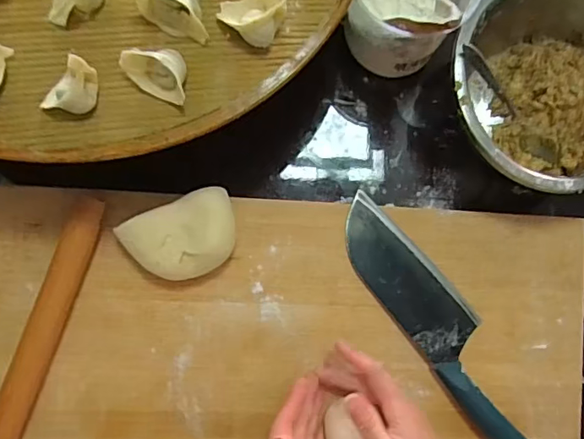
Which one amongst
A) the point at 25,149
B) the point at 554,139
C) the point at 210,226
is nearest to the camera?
the point at 25,149

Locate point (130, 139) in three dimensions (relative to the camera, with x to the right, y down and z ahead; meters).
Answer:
(-0.107, -0.051, 0.384)

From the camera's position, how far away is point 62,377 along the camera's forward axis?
1.490 feet

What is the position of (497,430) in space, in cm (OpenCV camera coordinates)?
(19.4, 19.8, 44.6)

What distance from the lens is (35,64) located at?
395mm

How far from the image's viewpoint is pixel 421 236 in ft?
1.600

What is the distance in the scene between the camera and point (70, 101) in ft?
1.237

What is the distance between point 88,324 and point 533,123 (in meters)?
0.453

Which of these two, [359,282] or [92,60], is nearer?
[92,60]

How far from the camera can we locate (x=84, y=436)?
1.463 feet

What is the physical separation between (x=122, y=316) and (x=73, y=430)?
10.4 centimetres

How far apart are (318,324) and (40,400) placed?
9.53 inches

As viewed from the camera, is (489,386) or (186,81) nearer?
(186,81)

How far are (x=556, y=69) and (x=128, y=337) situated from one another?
47.0 centimetres

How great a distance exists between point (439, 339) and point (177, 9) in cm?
33.4

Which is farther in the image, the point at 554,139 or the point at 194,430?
the point at 554,139

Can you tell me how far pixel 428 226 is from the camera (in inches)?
19.23

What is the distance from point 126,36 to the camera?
15.75 inches

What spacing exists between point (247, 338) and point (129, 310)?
10.3 cm

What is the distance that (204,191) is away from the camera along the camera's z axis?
0.455m

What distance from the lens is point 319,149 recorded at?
0.524 metres

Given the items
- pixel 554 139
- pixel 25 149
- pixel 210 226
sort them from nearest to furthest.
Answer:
pixel 25 149 < pixel 210 226 < pixel 554 139

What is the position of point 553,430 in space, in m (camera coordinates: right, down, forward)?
(0.259, 0.208, 0.459)
